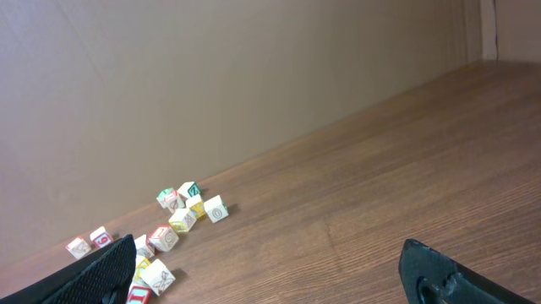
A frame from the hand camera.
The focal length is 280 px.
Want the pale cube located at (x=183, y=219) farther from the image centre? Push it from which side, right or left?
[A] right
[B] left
[A] right
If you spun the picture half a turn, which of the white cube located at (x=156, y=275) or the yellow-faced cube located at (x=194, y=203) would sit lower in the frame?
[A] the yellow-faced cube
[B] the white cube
[A] the yellow-faced cube
